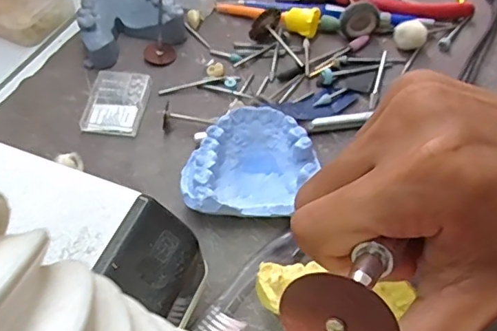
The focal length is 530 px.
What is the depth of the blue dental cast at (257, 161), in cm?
27.4
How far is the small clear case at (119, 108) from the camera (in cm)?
32.1
